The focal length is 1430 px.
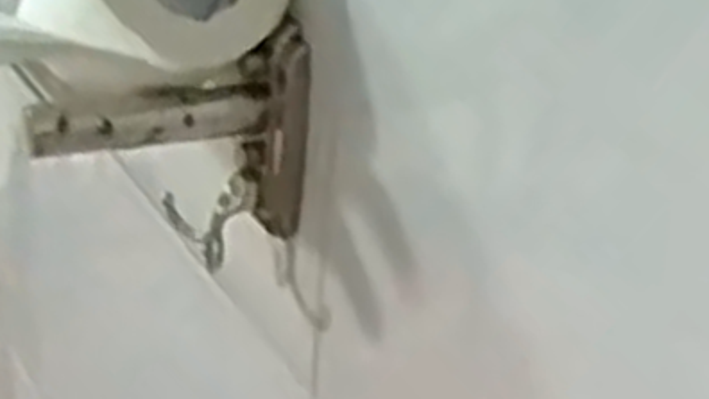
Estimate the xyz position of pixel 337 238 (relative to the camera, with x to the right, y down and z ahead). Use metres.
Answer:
(-0.006, 0.014, 0.490)

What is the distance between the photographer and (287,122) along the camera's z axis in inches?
19.75

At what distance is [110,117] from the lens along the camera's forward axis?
0.477 m

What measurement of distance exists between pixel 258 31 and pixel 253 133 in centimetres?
4.1

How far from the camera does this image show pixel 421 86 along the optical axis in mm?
492

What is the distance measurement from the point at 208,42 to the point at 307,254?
0.280ft

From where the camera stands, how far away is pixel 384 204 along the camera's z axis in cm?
47.4

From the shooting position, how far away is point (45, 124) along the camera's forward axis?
1.560 feet

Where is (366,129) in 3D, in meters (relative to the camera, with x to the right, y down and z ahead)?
(0.004, -0.024, 0.486)

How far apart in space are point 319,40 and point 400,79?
30 mm

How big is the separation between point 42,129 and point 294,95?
0.283ft

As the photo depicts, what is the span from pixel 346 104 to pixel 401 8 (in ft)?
0.124

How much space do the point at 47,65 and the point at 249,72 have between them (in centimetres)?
7.0

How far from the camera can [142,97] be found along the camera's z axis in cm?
48.4

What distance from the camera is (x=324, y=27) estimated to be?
478mm

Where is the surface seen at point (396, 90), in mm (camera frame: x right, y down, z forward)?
(14, -37, 486)

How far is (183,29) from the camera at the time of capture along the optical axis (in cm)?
46.8

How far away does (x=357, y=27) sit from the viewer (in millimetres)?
468
